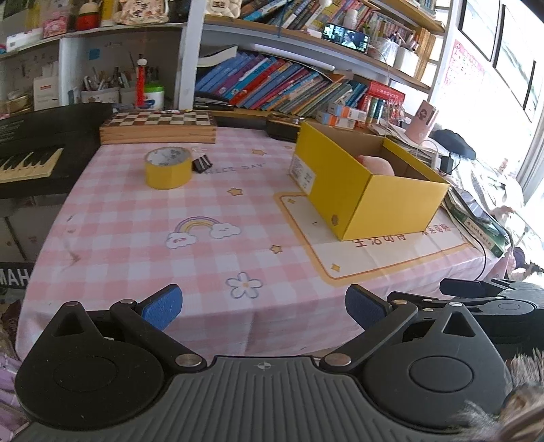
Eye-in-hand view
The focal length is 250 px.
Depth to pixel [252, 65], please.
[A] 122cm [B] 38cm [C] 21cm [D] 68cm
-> D
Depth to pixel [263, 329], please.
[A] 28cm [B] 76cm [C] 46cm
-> A
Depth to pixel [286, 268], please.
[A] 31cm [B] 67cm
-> A
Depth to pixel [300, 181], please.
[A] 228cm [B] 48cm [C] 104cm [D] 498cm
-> B
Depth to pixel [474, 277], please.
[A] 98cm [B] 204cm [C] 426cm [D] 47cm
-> D
